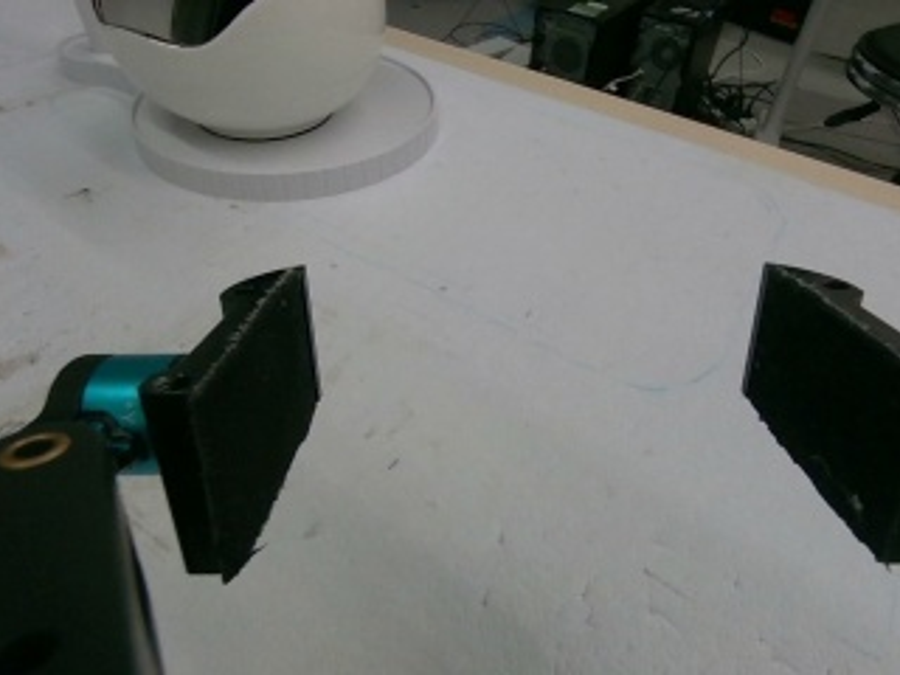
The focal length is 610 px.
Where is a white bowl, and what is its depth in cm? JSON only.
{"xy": [265, 80], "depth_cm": 27.1}
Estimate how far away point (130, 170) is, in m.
0.312
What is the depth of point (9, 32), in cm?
43.0
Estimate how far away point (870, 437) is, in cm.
8.0
